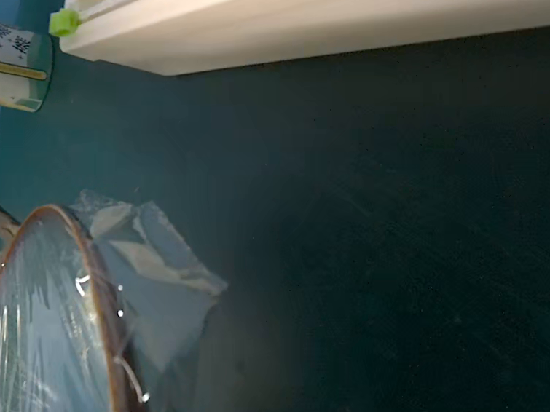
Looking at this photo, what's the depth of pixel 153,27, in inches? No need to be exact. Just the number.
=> 8
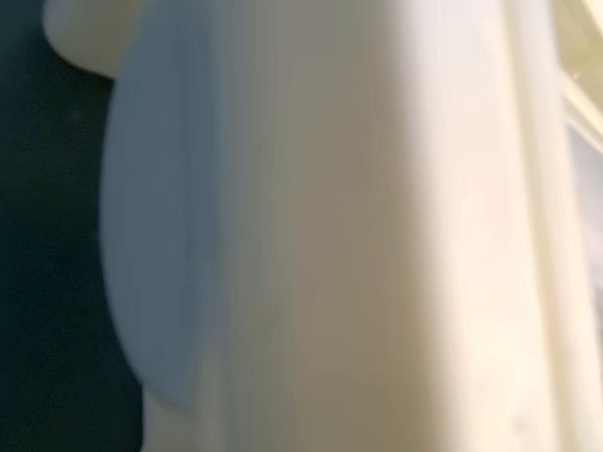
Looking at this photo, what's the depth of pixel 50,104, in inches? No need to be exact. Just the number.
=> 4
